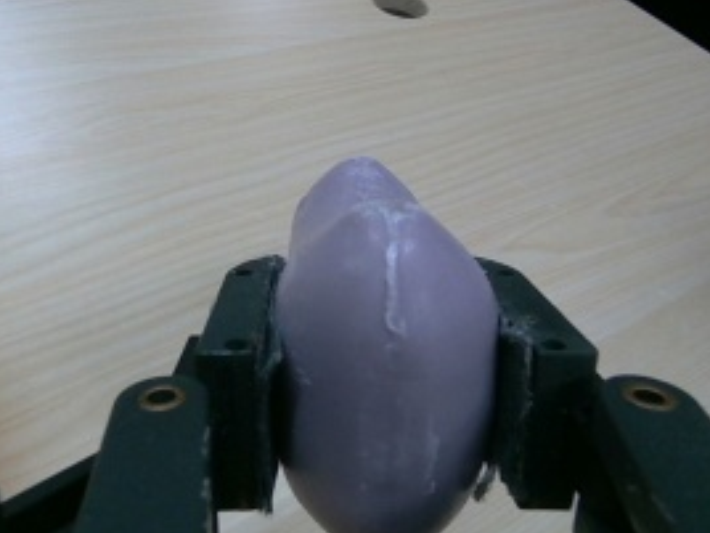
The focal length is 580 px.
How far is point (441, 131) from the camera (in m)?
0.395
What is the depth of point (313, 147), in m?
0.362
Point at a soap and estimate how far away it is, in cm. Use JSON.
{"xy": [388, 311], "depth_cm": 7.2}
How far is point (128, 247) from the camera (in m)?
0.289
